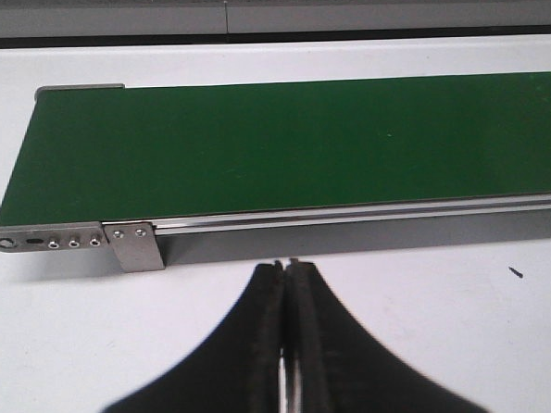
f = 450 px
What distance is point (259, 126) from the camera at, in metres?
About 0.397 m
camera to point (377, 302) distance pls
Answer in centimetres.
About 37.6 cm
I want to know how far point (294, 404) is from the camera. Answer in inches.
About 3.2 in
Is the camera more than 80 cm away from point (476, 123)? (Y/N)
N
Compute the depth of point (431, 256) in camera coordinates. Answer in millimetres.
About 403 mm
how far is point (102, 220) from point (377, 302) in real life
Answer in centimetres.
About 22.4 cm
